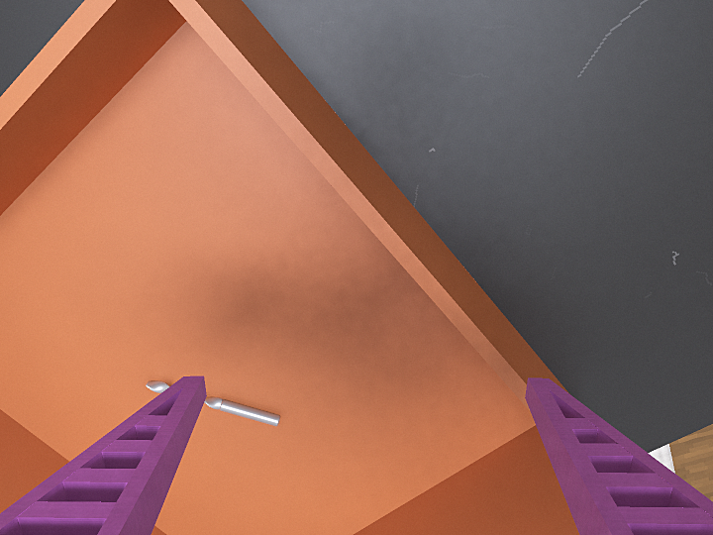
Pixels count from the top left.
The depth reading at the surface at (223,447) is 11 inches.
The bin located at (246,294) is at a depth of 9 inches.
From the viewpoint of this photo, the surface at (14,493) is 10 inches away.
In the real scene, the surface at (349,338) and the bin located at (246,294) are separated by 2 inches, point to point.
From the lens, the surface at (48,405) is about 10 inches away.
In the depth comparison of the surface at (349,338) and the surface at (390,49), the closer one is the surface at (390,49).
